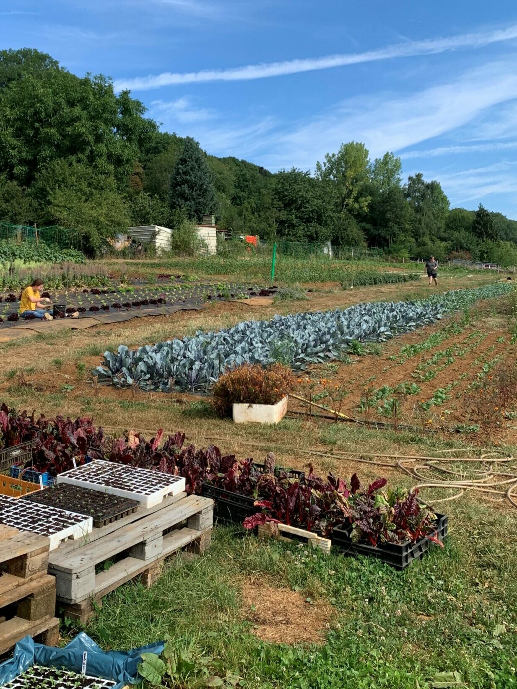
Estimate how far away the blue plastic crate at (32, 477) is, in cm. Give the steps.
Opposite edges: (9, 470), (55, 483)
True size ~ 35.4 cm
Size in pixels = sqrt((55 - 9)**2 + (483 - 470)**2) = 48 px
Focal length ~ 670 px
Depth = focal length * true size / size in pixels = 670 * 35.4 / 48 = 494.1 cm
